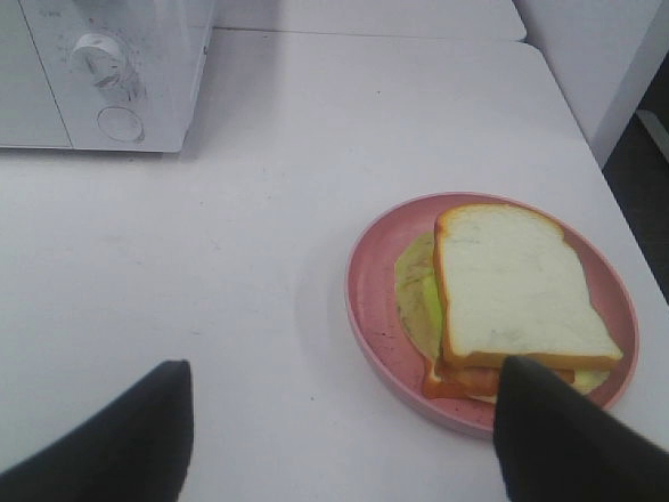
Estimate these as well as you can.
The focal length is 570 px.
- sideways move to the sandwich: right by 10.4 cm
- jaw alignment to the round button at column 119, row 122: left by 18.0 cm; up by 0.3 cm
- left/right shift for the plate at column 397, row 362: right by 4.2 cm
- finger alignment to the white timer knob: left by 17.0 cm; up by 5.8 cm
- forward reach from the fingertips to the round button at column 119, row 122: 38.7 cm
